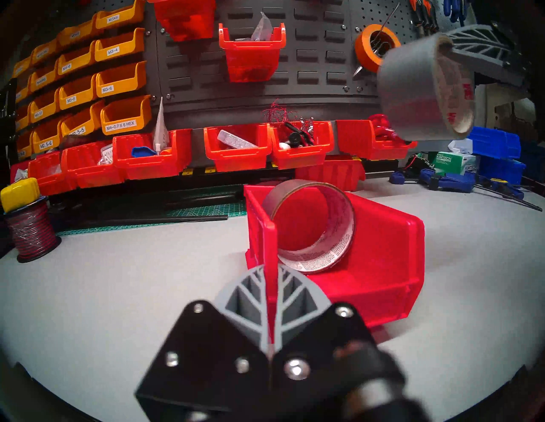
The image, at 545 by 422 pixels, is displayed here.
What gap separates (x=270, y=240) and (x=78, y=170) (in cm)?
37.3

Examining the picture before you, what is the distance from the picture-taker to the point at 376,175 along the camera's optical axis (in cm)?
59.1

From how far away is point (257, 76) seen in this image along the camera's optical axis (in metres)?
0.380

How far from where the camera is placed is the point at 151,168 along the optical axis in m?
0.314

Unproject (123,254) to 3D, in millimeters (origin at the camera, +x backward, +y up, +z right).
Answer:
(-265, -59, -206)

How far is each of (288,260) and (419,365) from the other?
0.131 metres

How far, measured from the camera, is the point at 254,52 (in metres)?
0.297

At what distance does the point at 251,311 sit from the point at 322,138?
33.7 centimetres

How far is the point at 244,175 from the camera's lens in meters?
0.561

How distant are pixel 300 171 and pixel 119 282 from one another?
38.5 cm

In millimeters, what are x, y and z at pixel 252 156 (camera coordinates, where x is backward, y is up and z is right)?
(-325, 89, -30)

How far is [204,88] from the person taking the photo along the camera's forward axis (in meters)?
0.436

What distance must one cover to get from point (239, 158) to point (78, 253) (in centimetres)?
29.1

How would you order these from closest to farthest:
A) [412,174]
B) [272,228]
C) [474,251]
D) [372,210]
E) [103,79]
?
[272,228], [372,210], [474,251], [103,79], [412,174]

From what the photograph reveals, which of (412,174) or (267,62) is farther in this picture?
(412,174)

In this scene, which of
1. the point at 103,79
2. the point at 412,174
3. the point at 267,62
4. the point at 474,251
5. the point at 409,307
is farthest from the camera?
the point at 412,174

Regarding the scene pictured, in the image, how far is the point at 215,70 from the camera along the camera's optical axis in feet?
1.394

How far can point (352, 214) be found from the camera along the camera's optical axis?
0.186 metres

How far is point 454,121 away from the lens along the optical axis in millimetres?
156

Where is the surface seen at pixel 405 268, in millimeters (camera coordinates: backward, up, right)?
(-131, -38, 90)

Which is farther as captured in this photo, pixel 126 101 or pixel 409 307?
pixel 126 101

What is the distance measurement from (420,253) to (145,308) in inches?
9.04

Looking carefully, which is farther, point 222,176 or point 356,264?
point 222,176
